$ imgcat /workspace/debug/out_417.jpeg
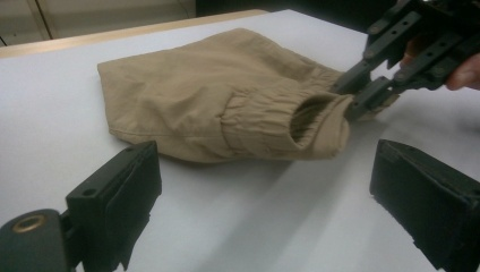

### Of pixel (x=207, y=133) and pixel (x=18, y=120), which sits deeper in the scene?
pixel (x=18, y=120)

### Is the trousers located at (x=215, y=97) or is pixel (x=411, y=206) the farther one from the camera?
trousers located at (x=215, y=97)

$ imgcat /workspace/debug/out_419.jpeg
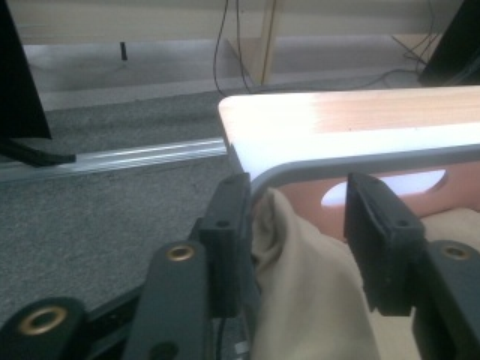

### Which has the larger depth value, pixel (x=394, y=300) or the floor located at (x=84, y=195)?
floor located at (x=84, y=195)

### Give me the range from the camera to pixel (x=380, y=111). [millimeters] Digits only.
386

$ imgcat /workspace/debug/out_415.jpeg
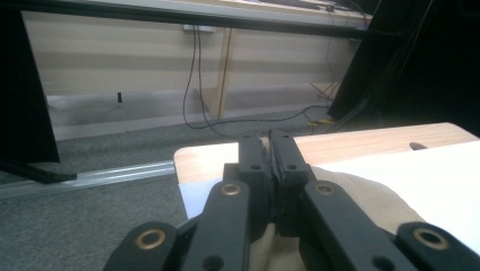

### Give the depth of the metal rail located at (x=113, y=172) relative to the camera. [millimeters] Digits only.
1133

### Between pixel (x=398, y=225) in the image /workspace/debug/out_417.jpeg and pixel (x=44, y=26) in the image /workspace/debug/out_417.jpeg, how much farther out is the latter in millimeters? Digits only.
986

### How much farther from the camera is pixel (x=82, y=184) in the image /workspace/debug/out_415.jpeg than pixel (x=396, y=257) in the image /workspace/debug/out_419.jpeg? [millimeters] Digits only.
984

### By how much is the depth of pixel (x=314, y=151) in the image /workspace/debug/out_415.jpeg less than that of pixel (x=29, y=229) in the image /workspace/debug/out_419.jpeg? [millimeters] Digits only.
466

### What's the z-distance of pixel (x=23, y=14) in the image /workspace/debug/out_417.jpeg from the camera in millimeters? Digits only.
1081

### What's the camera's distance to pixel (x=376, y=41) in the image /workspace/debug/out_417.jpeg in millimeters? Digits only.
200

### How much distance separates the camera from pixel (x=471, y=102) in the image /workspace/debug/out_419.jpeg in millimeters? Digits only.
425

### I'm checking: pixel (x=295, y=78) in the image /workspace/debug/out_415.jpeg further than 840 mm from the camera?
Yes.

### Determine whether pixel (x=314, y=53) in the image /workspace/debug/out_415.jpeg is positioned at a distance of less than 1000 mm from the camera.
No.

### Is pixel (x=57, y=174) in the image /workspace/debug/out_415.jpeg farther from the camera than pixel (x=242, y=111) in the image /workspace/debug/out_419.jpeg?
Yes.

